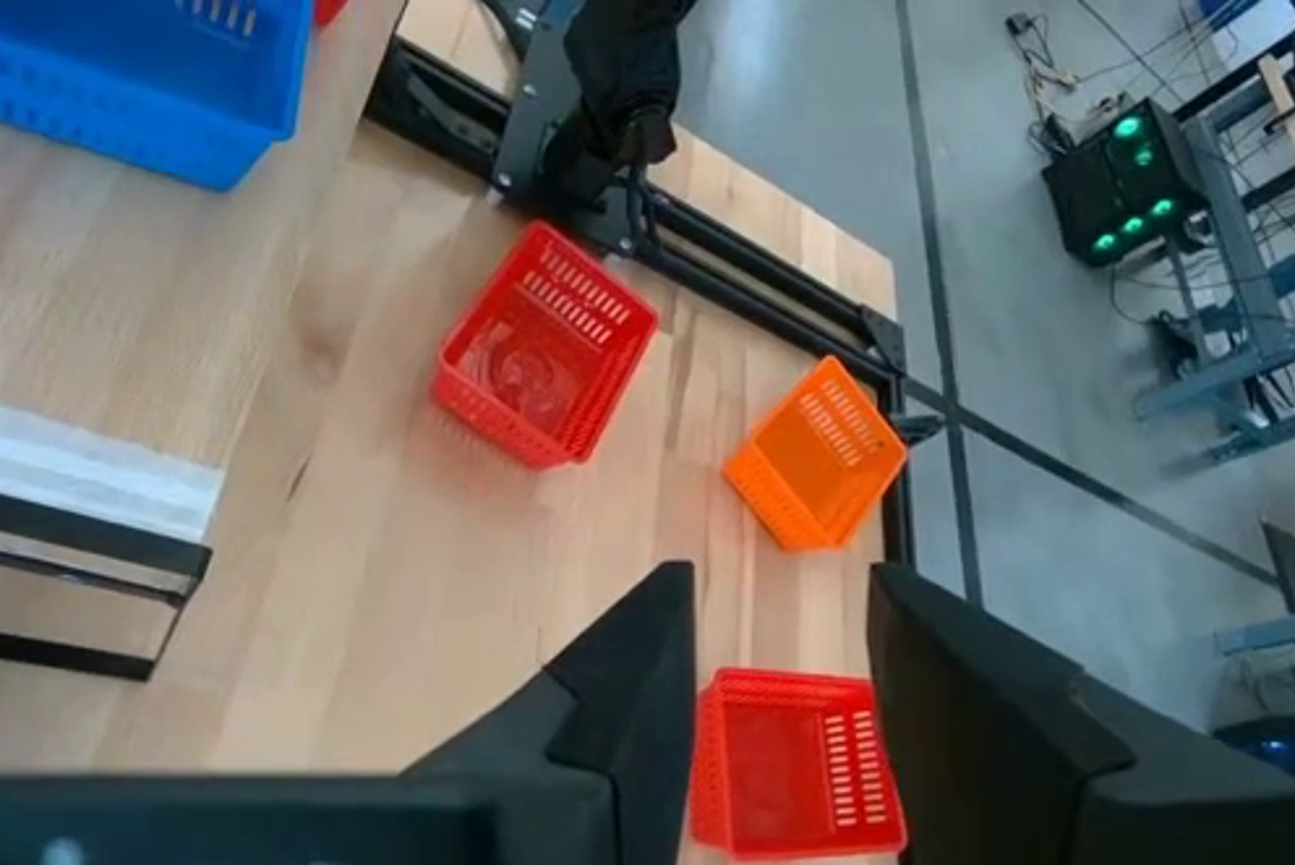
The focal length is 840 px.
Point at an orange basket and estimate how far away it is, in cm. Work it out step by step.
Location: (813, 469)
Endpoints: (770, 414), (870, 510)
Span in pixels = √((870 - 770)² + (510 - 414)²) = 139 px
Real span ≈ 11.9 cm
Depth = focal length · real span / span in pixels = 840 · 11.9 / 139 = 71.9 cm
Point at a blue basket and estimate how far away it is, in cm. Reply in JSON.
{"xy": [157, 50], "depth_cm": 35.6}
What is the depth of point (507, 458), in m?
0.564
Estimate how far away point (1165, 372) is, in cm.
334.6
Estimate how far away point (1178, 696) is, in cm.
250.2
